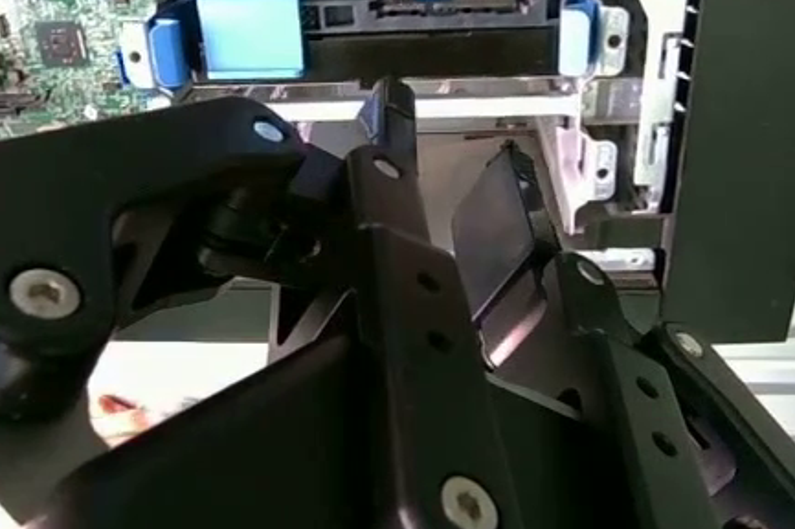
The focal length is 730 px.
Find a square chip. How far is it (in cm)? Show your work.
Location: (59, 37)
Opposite edges: (39, 45), (85, 45)
Apparent size = 85 - 39 = 46 px
Physical size ≈ 2.2 cm
Depth = focal length * physical size / apparent size = 730 * 2.2 / 46 = 34.9 cm
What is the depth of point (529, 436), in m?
0.087
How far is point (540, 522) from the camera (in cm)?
7.7
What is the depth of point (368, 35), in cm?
19.0
